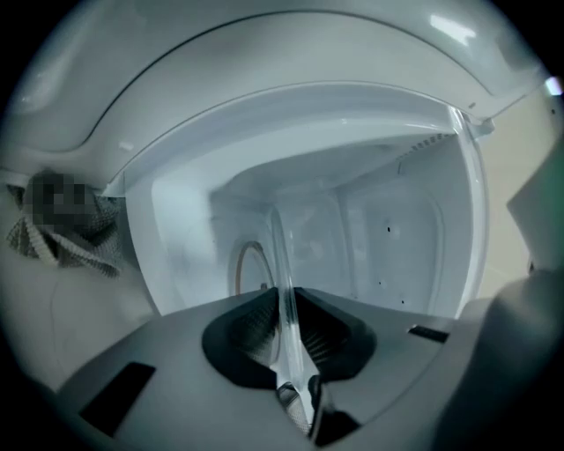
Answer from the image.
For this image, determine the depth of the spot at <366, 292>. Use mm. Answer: About 245 millimetres
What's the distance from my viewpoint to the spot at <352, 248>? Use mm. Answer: About 275 millimetres
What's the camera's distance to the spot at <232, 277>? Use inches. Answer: About 4.5 inches
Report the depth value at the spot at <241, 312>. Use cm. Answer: About 6.7 centimetres
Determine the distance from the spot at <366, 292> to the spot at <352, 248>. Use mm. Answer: About 102 millimetres
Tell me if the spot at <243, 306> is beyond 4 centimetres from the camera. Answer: Yep
